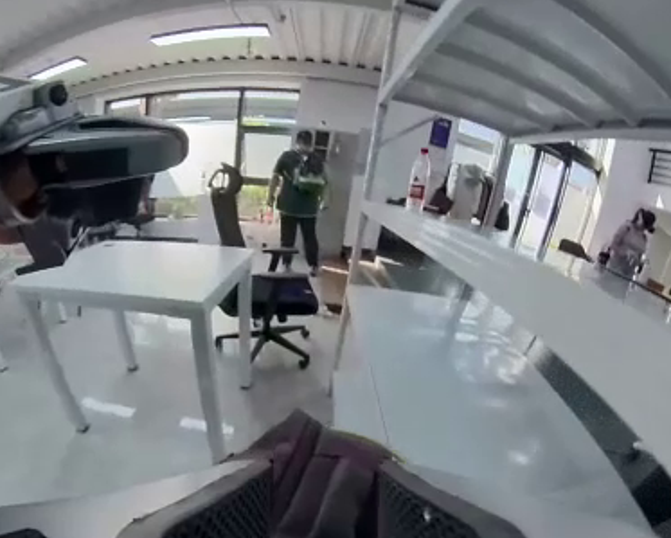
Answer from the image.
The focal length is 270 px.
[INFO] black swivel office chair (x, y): column 274, row 308
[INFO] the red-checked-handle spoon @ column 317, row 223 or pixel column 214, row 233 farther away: Can't see any red-checked-handle spoon
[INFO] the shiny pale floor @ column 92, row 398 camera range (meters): 0.99
